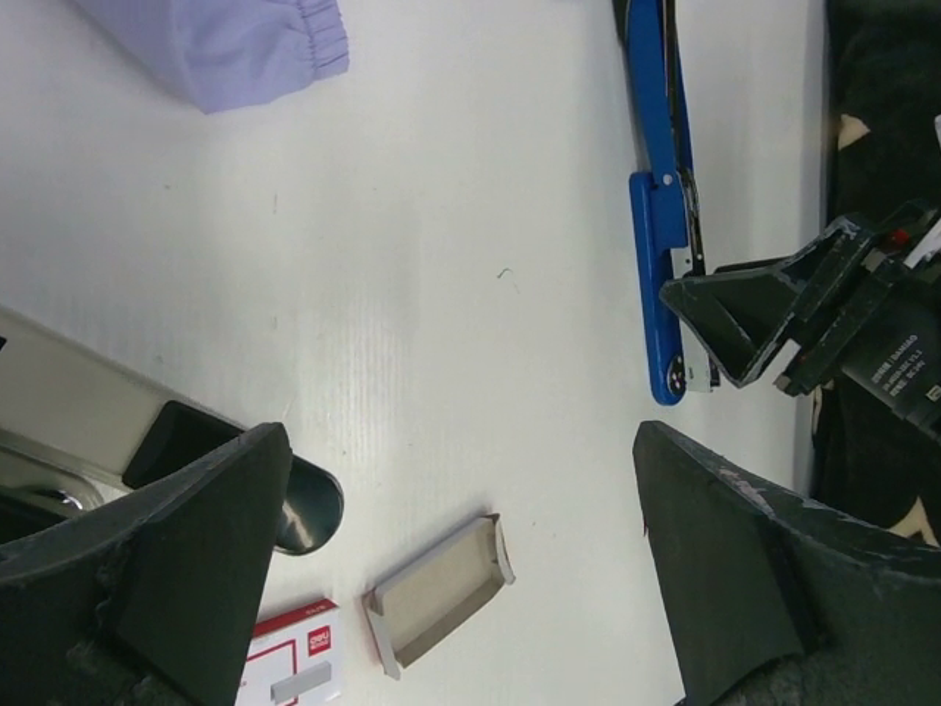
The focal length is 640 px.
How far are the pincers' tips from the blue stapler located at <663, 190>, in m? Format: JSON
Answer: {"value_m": 0.279}
